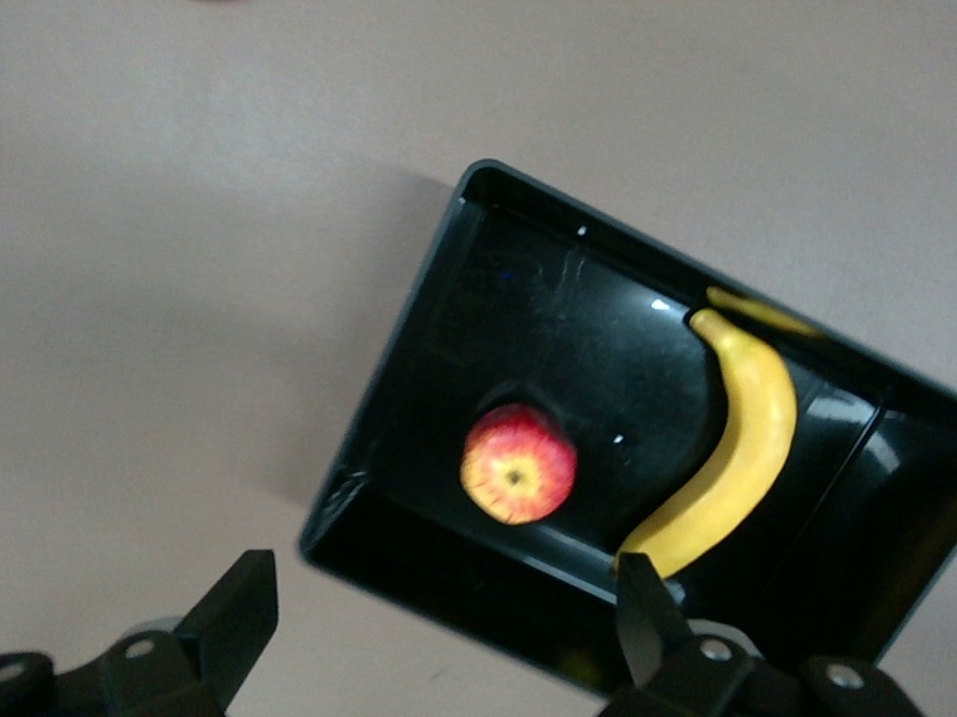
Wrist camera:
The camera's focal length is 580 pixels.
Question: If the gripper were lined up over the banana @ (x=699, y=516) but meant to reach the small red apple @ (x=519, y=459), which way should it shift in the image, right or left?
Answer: Left.

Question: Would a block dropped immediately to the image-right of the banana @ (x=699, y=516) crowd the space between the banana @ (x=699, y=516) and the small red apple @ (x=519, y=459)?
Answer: No.

